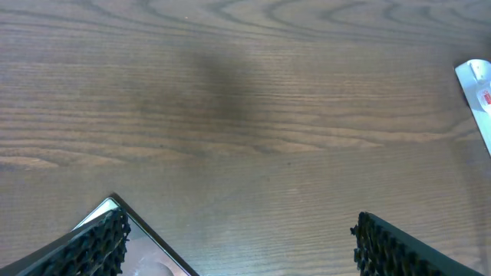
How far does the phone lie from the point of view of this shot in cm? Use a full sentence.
As far as I can tell, the phone is 27 cm from the camera.

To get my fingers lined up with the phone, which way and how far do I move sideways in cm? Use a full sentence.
Compared with the fingertips, the phone sits off to the side by 11 cm left.

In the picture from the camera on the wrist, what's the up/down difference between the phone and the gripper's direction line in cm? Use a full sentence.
Seen from the wrist camera, the phone sits off the gripper axis vertically, at 17 cm down.

